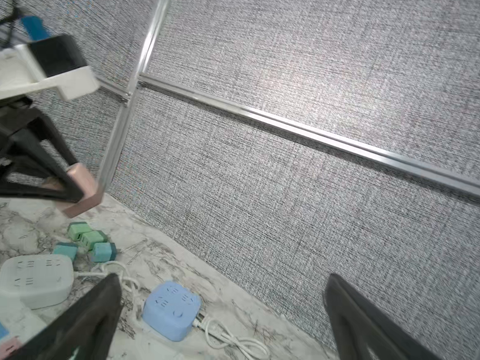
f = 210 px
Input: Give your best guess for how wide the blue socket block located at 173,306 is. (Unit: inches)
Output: 3.9 inches
